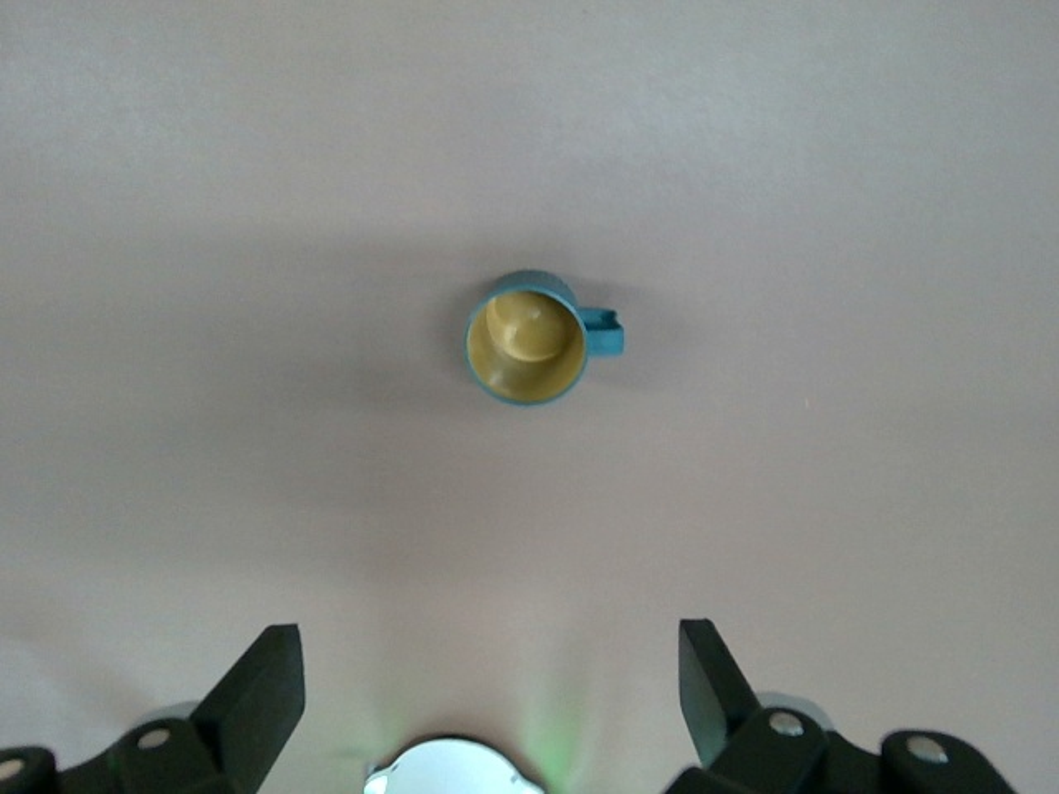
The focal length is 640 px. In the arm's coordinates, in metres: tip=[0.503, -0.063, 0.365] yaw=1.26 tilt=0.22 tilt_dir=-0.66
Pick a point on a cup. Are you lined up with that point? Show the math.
Cup: pixel (531, 339)
Spot straight below the gripper: (549, 329)
Gap right in the image ≈ -0.014 m
Gap up in the image ≈ -0.009 m
Image right, in the arm's axes = (cos(yaw), sin(yaw)) = (cos(1.26), sin(1.26)) = (0.306, 0.952)
Image up, in the arm's axes = (-sin(yaw), cos(yaw)) = (-0.952, 0.306)
Move = gap right × image right + gap up × image up = -0.014 × (0.306, 0.952) + (-0.009) × (-0.952, 0.306) = (0.004, -0.016) m
Target = tip + move = (0.503, -0.063) + (0.004, -0.016) = (0.507, -0.079) m
Distance to move = √(0.004² + (-0.016)²) = 0.016 m
Lined up (within 0.02 m)? 0.016 < 0.02, so yes
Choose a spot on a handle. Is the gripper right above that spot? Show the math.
Handle: pixel (604, 330)
Spot straight below the gripper: (549, 329)
Gap right in the image ≈ 0.041 m
Gap up in the image ≈ 0.010 m
Image right, in the arm's axes = (cos(yaw), sin(yaw)) = (cos(1.26), sin(1.26)) = (0.306, 0.952)
Image up, in the arm's axes = (-sin(yaw), cos(yaw)) = (-0.952, 0.306)
Move = gap right × image right + gap up × image up = 0.041 × (0.306, 0.952) + 0.010 × (-0.952, 0.306) = (0.003, 0.042) m
Target = tip + move = (0.503, -0.063) + (0.003, 0.042) = (0.506, -0.021) m
Distance to move = √(0.003² + 0.042²) = 0.042 m
Lined up (within 0.02 m)? 0.042 ≥ 0.02, so no
